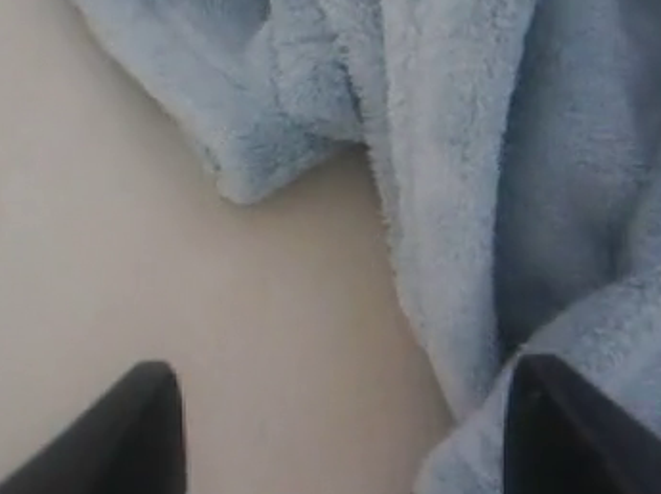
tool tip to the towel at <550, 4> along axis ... 0.11 meters
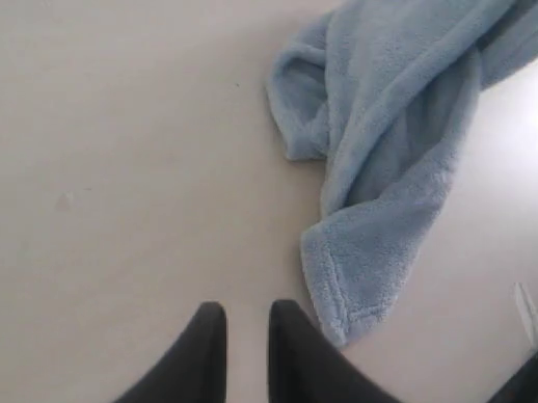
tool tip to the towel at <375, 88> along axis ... 0.33 meters
